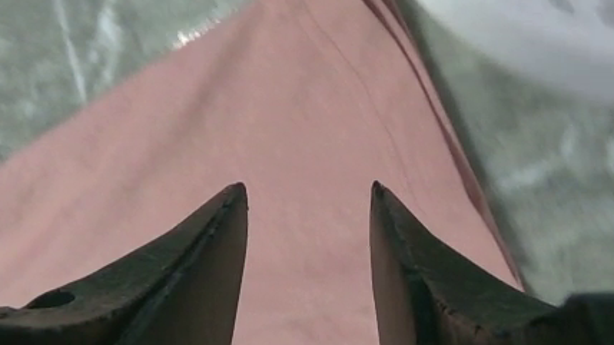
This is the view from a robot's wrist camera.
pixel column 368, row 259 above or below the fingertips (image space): Below.
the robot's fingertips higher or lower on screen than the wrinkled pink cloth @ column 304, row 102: Lower.
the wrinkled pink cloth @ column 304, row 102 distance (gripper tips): 8.7 cm.
